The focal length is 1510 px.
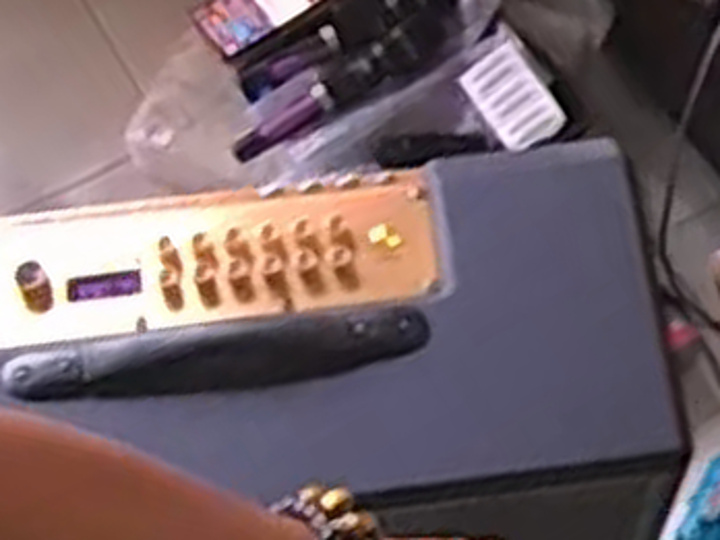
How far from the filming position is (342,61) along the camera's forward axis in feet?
4.880

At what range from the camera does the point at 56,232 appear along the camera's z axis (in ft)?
3.221

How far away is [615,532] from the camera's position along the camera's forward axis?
40.40 inches

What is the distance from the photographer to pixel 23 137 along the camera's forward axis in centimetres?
176.2

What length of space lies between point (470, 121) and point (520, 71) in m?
0.074

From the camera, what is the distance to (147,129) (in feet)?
4.970

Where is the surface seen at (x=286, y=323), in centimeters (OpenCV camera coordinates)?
(-4.5, 3.4, 94.4)

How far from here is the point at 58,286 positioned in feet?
3.134

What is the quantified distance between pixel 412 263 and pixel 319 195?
3.10 inches

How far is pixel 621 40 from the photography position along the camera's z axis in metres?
1.629

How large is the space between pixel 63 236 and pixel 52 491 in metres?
0.485

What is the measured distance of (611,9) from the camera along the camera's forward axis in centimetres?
165.6

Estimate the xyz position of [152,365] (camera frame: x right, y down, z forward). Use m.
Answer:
(-0.127, 0.058, 0.937)

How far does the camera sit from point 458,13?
1.506 meters

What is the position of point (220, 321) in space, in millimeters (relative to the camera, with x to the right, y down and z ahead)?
(-86, 32, 947)
